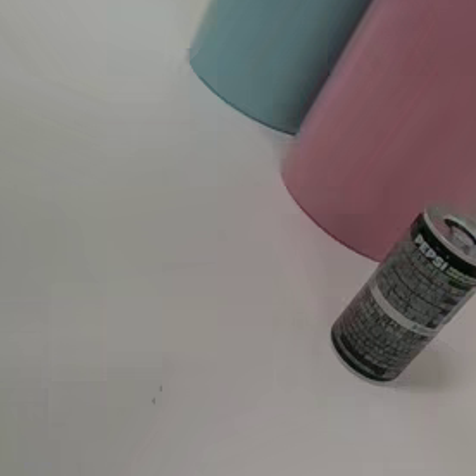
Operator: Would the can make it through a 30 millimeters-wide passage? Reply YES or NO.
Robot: NO
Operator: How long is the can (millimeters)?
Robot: 110
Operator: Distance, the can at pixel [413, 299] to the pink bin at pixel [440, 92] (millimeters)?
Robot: 155
